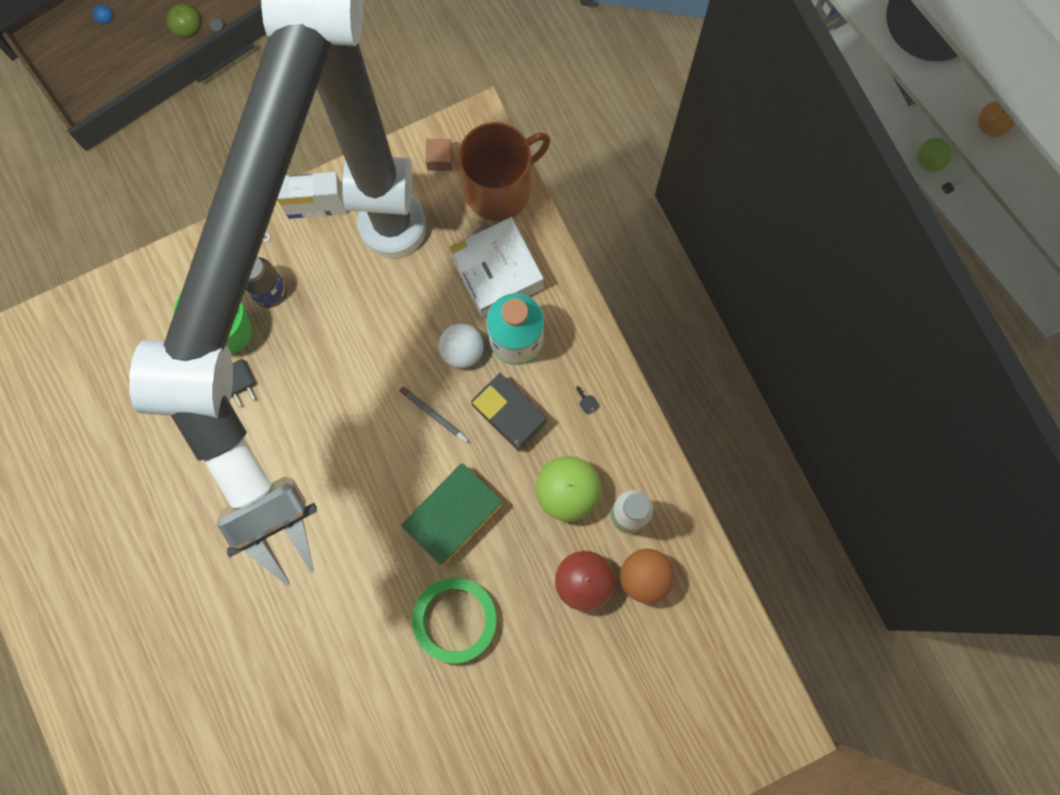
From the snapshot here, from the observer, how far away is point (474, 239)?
1522mm

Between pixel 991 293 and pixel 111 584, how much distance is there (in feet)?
5.929

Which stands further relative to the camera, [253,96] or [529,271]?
[529,271]

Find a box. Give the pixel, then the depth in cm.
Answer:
(312,195), 150.3 cm

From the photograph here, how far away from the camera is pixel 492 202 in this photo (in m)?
1.509

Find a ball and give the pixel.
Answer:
(647,576)

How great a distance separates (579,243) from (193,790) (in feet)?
4.565

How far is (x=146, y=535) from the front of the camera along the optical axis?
1.505m

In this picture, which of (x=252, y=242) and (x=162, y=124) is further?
(x=162, y=124)

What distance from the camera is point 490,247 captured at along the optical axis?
1520mm

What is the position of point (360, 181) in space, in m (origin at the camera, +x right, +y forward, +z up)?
(-0.191, 1.348, 0.244)

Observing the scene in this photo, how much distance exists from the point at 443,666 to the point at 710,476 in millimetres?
1035

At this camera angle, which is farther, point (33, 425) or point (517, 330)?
point (33, 425)

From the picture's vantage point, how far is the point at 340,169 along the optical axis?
1.592 meters

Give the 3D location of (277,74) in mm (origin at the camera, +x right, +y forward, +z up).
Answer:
(-210, 995, 269)

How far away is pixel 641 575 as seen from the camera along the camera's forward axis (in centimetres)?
142.9

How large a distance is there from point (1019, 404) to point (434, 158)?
781 millimetres

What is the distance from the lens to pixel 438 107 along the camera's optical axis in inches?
99.48

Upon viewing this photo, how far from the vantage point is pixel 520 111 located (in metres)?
2.524
